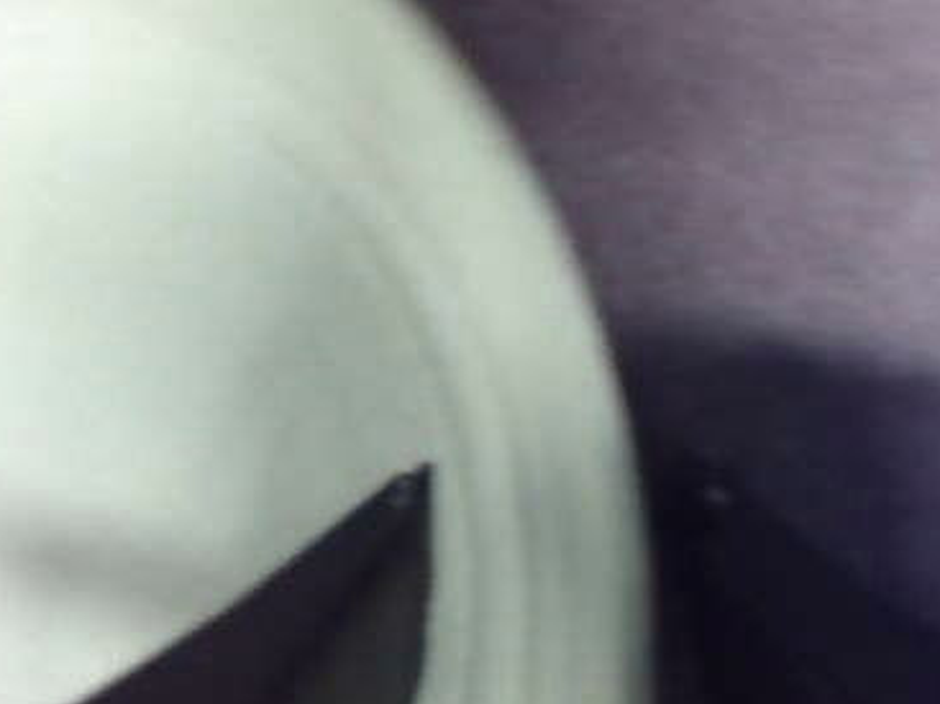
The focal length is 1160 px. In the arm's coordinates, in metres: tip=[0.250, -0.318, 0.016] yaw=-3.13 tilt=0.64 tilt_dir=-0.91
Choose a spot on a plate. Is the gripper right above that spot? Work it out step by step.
Plate: at (57, 239)
Spot straight below the gripper: (558, 500)
Gap right in the picture ≈ -0.073 m
Gap up in the picture ≈ 0.035 m
Picture right, in the arm's axes = (cos(yaw), sin(yaw)) = (cos(-3.13), sin(-3.13)) = (-1.000, -0.012)
Picture up, in the arm's axes = (-sin(yaw), cos(yaw)) = (0.012, -1.000)
Move = gap right · picture right + gap up · picture up = -0.073 · (-1.000, -0.012) + 0.035 · (0.012, -1.000) = (0.073, -0.034) m
New position = tip + move = (0.250, -0.318) + (0.073, -0.034) = (0.323, -0.352) m
Length of the move = √(0.073² + (-0.034)²) = 0.081 m
Lined up (within 0.02 m)? 0.081 ≥ 0.02, so no
